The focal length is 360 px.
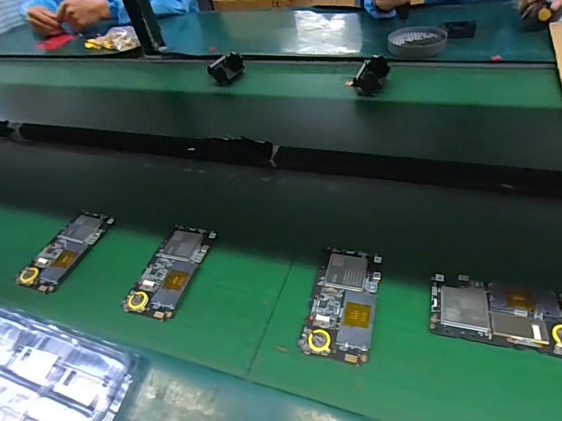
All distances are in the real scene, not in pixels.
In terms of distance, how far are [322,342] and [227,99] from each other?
58.1 centimetres

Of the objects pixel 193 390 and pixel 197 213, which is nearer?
pixel 193 390

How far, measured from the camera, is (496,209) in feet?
1.55

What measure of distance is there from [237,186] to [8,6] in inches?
53.17

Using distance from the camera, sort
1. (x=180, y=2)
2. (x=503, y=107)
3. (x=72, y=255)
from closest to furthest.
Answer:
1. (x=72, y=255)
2. (x=503, y=107)
3. (x=180, y=2)

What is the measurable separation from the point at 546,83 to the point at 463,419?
57.4 cm

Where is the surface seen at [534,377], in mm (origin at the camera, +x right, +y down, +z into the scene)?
(212, 140, 296)

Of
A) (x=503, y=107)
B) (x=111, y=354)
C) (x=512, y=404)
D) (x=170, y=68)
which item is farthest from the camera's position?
(x=170, y=68)

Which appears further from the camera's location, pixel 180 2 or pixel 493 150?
pixel 180 2

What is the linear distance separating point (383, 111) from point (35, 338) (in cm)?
60.7

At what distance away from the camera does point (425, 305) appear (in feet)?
1.16

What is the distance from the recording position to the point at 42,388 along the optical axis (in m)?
0.34

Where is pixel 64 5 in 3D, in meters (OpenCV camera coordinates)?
(-0.642, -0.610, 1.110)

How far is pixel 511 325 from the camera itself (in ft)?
1.07

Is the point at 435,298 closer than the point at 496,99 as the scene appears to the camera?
Yes

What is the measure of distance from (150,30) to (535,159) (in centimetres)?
84.1

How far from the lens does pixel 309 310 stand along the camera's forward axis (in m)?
0.37

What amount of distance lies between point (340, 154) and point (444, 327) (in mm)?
285

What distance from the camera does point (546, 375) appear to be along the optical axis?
296mm

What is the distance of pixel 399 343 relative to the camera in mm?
333

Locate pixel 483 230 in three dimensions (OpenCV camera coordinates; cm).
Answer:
(26.9, 2.6, 47.4)

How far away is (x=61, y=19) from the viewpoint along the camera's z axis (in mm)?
1159

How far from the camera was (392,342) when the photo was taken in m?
0.33
